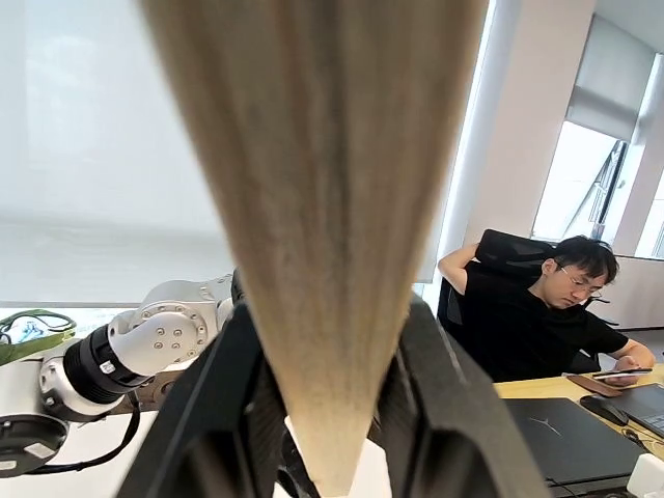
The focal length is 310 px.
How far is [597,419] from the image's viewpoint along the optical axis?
79.0cm

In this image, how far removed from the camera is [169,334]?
0.921 feet

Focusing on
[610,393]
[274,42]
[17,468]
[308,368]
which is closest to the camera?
[274,42]

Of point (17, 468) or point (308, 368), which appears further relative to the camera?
point (17, 468)

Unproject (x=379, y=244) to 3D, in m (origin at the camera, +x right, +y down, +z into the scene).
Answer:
(0.009, -0.004, 0.060)

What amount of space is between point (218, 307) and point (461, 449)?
276mm

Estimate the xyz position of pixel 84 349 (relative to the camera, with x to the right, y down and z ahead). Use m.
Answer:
(-0.225, 0.075, 0.287)

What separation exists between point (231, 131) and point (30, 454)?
378 mm

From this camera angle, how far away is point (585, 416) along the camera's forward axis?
0.797 meters

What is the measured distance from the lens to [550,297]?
1108 mm

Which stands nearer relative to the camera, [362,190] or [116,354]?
[362,190]

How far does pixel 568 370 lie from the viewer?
1131 millimetres

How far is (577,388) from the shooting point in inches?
37.02

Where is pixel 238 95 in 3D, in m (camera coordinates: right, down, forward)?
(-0.014, -0.026, 0.048)

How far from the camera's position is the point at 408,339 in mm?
64

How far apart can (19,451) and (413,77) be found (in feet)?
1.308

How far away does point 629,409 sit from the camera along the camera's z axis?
0.864 m

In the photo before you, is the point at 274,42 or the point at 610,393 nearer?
the point at 274,42

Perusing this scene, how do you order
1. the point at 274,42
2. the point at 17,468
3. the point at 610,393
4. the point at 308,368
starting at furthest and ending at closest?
the point at 610,393, the point at 17,468, the point at 308,368, the point at 274,42

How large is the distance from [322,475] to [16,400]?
32.3 centimetres

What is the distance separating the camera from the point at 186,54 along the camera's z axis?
4.5cm

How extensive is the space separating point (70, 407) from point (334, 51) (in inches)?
14.55
